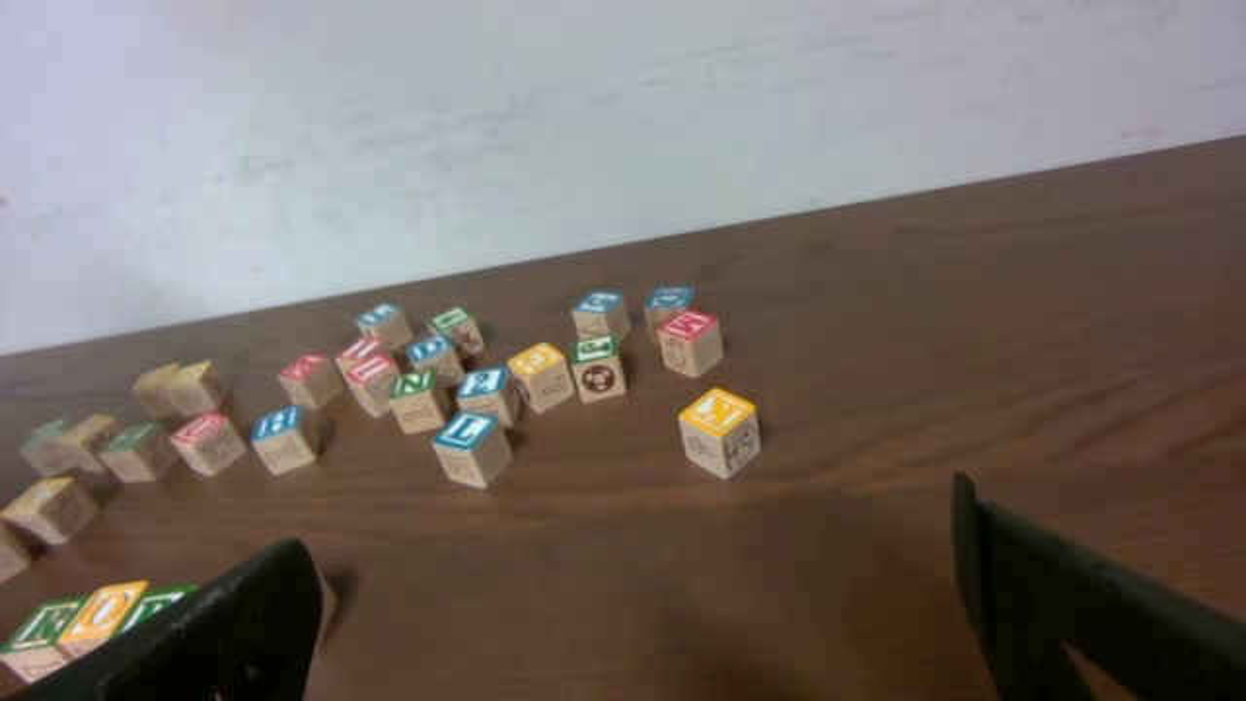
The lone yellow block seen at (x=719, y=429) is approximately 5 centimetres in width.
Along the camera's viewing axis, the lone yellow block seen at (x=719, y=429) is 32 centimetres out.
